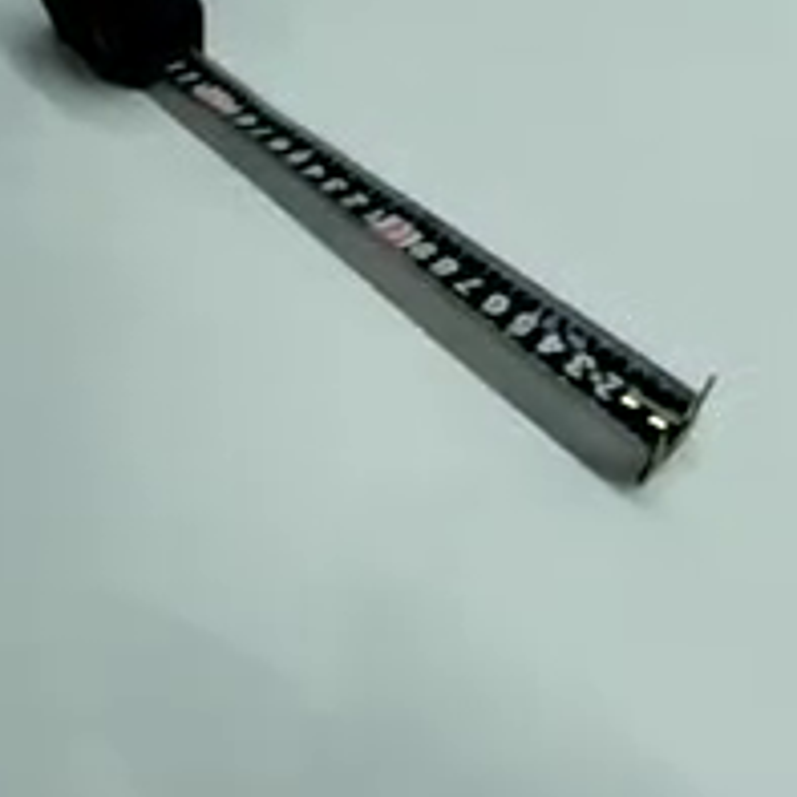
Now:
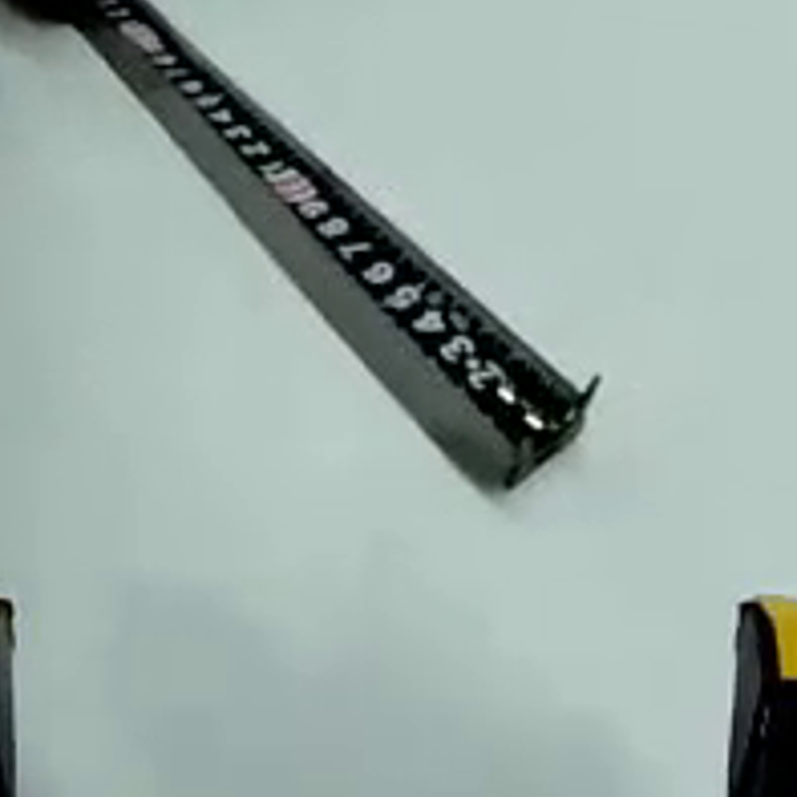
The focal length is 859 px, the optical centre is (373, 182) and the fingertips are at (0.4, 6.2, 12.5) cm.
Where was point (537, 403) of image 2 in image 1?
[661, 406]
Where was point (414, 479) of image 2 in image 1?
[544, 485]
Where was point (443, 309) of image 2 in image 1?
[559, 331]
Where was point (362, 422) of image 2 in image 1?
[486, 438]
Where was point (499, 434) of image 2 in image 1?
[634, 438]
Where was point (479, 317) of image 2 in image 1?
[594, 335]
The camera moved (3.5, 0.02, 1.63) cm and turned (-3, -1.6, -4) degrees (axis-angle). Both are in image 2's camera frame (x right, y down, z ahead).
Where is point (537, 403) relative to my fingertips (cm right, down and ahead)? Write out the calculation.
In image 1: (661, 406)
Lens distortion: too large to triangulate
Estimated depth ≈ 18.3 cm
Right of the camera ≈ 3.6 cm
Down from the camera ≈ 4.9 cm
Offset = (right, down, depth) - fingertips = (3.6, 4.9, 18.3) - (0.4, 6.2, 12.5) = (3.2, -1.3, 5.8) cm
Between the fingers? no
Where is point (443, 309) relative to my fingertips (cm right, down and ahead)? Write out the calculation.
In image 1: (559, 331)
Lens distortion: small
With the camera's turn undone = (559, 331) rotated by (3, 1.6, 4) degrees = (573, 299)
Shift in x = 573 - 443 = 130 px
Pixels from centre = 573 - 373 = 200 px
Depth = (focal length · move right - pixels from centre · move ahead) / shift = (859 · 3.5 - 200 · 1.63) / 130 = (3006.5 - 326) / 130 = 2680.5 / 130 = 20.6 cm
Right of the camera = (x - centre x) · depth / focal length = (443 - 373) · 20.6 / 859 = 1.7 cm
Down from the camera = (y - centre y) · depth / focal length = (309 - 182) · 20.6 / 859 = 3.0 cm
Offset = (right, down, depth) - fingertips = (1.7, 3.0, 20.6) - (0.4, 6.2, 12.5) = (1.3, -3.2, 8.1) cm
Between the fingers? no
